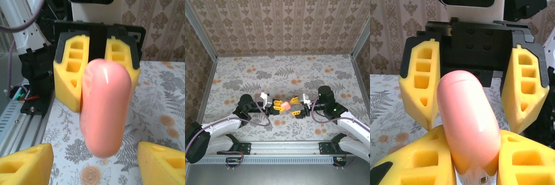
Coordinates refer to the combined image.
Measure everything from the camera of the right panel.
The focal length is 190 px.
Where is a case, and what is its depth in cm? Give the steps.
Pixel: (470, 119)
Endpoints: (445, 135), (497, 121)
Apparent size = sqrt((497 - 445)**2 + (135 - 121)**2) = 54 px
True size ~ 2.0 cm
Distance = focal length * true size / apparent size = 190 * 2.0 / 54 = 7.0 cm
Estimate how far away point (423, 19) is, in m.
0.664
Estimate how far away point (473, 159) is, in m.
0.064
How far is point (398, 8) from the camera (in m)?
0.650
